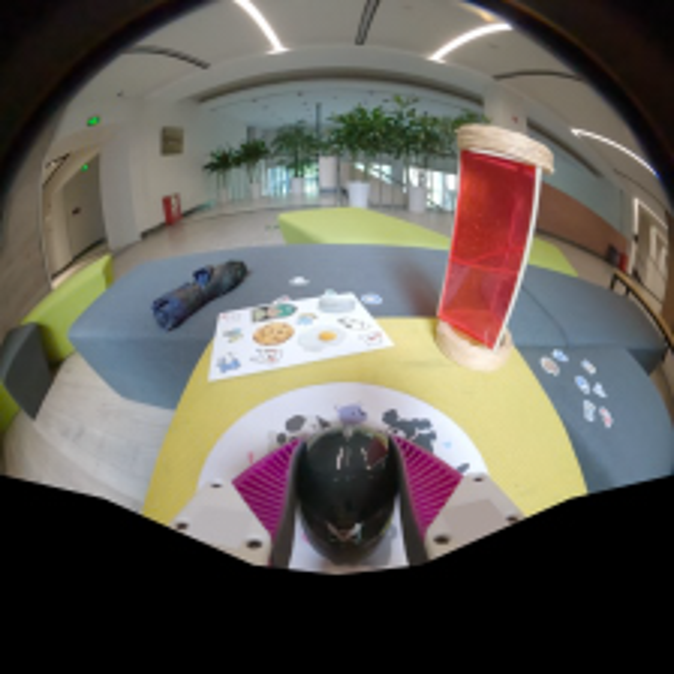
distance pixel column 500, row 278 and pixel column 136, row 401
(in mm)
1013mm
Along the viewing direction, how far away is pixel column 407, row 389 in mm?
249mm
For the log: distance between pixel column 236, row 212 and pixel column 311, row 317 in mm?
4419mm
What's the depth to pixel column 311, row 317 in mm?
355mm
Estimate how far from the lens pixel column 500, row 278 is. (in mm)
219mm
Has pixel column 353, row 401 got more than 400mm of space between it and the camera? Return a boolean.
false
